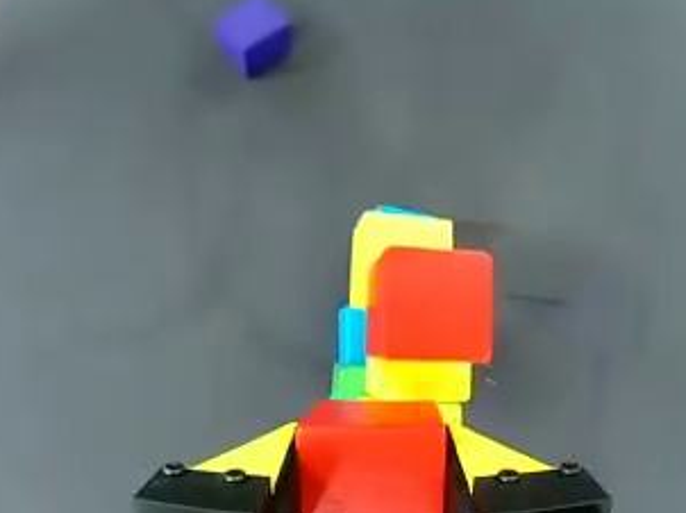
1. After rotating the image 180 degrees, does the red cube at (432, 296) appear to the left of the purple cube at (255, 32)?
yes
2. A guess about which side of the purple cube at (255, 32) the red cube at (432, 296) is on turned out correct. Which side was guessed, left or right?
right
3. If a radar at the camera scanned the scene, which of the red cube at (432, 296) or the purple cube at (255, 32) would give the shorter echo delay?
the red cube
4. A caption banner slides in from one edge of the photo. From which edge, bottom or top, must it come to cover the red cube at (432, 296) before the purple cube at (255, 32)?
bottom
